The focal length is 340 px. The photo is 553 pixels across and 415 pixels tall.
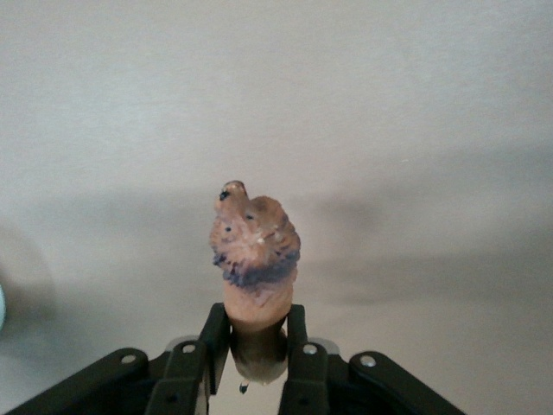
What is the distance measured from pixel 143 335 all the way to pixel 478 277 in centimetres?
26.8

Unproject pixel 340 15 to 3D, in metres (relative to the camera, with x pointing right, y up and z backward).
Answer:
(0.039, 0.124, -0.212)

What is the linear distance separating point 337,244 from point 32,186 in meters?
0.25

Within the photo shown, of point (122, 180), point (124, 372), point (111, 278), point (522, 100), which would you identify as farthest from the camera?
point (111, 278)

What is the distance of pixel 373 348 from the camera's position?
10.23 inches

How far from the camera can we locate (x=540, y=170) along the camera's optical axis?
0.22 meters

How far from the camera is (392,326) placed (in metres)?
0.25

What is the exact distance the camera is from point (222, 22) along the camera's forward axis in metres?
0.22

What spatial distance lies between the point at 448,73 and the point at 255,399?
288 mm

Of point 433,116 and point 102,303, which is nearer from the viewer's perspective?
point 433,116

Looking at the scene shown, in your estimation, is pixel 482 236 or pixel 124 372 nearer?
pixel 124 372

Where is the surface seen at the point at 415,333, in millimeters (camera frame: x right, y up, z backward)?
(103, -93, -252)

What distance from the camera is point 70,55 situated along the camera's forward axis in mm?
240

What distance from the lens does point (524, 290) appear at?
9.25 inches

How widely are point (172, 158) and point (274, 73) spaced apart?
3.75 inches

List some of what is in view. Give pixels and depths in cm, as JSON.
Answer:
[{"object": "lion", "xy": [253, 259], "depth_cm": 10.8}]

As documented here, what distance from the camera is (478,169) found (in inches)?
8.72

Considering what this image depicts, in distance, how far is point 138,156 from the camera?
0.25 meters
